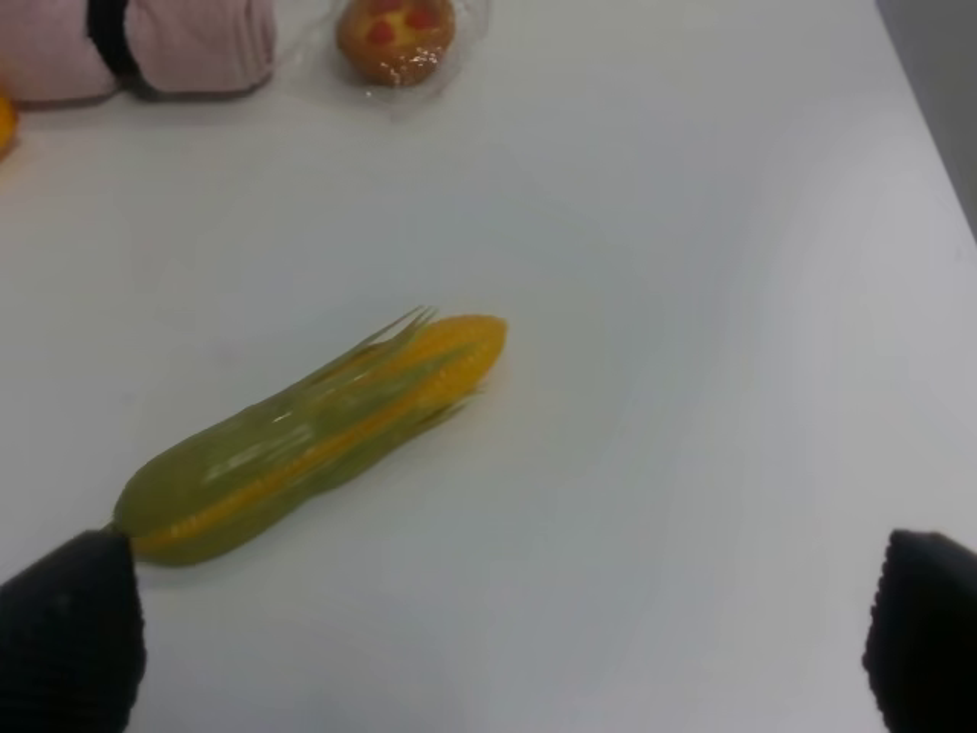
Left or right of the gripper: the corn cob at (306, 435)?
left
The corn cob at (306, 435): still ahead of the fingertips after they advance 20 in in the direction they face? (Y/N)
N
